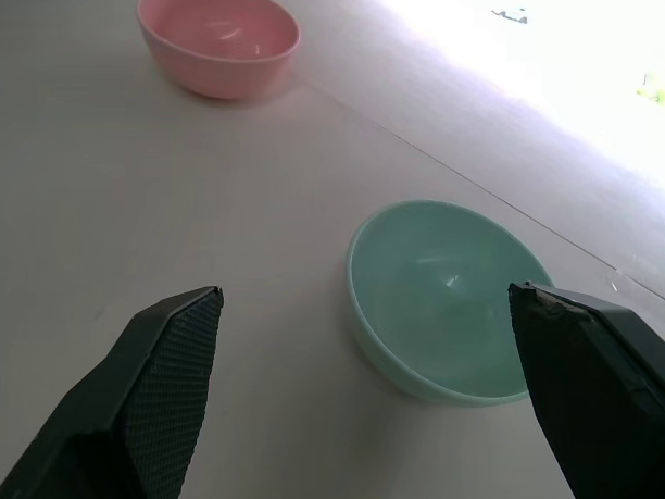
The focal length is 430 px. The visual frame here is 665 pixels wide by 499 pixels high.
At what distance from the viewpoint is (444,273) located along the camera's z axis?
0.292m

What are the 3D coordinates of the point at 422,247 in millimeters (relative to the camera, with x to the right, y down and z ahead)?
(60, -1, 290)

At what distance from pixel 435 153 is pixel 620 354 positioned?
37.0 centimetres

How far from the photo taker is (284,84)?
1.365 ft

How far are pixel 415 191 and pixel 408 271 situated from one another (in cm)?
10.8

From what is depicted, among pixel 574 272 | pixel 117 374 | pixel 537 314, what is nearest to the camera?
pixel 117 374

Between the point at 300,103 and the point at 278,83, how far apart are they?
33 millimetres

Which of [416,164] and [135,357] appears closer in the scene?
[135,357]

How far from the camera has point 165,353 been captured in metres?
0.069

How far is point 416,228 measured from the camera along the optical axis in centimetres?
28.6

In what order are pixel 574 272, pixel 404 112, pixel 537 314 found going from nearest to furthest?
pixel 537 314
pixel 574 272
pixel 404 112

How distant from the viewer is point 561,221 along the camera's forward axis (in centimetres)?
40.0

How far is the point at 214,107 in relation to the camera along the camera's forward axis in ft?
1.190

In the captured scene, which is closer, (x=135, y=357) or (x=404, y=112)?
(x=135, y=357)

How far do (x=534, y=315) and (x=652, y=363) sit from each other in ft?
0.089

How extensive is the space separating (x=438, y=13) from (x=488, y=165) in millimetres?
332

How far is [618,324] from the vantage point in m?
0.069

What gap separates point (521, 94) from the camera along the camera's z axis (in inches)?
21.15

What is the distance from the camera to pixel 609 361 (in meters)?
0.065

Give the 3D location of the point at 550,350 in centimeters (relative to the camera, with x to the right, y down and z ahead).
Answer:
(4.1, 1.9, 8.1)

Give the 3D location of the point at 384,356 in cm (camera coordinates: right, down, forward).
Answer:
(2.5, 5.1, 20.5)

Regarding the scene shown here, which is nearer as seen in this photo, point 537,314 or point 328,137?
point 537,314

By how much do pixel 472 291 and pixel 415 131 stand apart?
0.206 m
